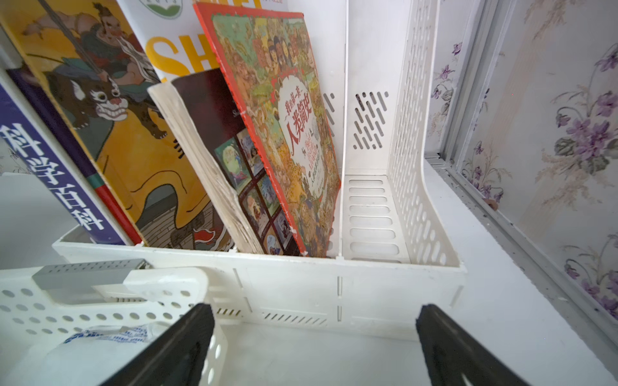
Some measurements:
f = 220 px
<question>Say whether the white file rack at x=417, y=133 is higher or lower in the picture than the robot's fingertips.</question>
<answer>In the picture, the white file rack at x=417, y=133 appears higher than the robot's fingertips.</answer>
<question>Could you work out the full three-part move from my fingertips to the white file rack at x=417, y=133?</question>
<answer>The gripper-frame move from the fingertips to the white file rack at x=417, y=133 is 0.119 m to the right, 0.033 m up and 0.187 m forward.</answer>
